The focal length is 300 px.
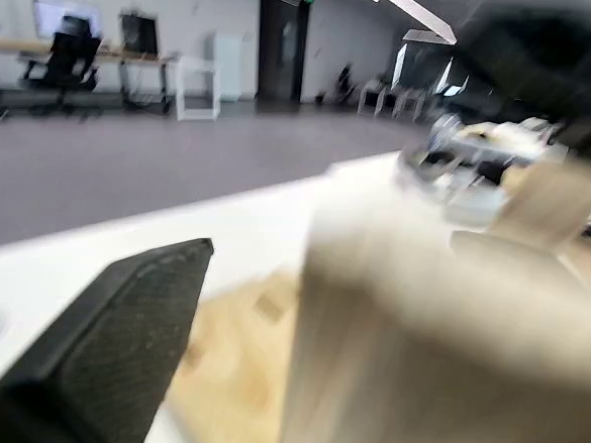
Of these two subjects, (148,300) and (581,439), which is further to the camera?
(148,300)

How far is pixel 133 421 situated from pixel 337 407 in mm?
44

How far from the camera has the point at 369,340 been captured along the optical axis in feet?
0.230

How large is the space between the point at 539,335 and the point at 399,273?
33mm

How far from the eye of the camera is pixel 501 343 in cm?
5.8

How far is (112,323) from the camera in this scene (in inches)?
2.22

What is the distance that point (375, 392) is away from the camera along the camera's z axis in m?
0.065

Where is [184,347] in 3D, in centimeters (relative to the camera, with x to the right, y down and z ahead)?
(-2.9, 3.3, 8.0)

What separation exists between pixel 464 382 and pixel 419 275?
0.102ft

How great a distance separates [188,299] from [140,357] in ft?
0.070

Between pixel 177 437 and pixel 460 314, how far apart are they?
0.656 feet

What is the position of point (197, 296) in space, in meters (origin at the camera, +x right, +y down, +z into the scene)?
(-0.028, 0.022, 0.088)

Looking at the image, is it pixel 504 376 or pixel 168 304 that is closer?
pixel 504 376

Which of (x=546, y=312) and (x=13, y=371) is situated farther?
(x=546, y=312)

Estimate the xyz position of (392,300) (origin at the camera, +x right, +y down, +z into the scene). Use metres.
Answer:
(0.024, 0.020, 0.075)

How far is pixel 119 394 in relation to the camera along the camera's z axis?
0.057 metres

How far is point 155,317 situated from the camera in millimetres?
69

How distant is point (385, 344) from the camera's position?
0.066m

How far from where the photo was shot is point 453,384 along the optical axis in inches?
2.21

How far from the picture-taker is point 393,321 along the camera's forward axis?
6.9cm

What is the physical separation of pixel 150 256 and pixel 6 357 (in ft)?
0.854
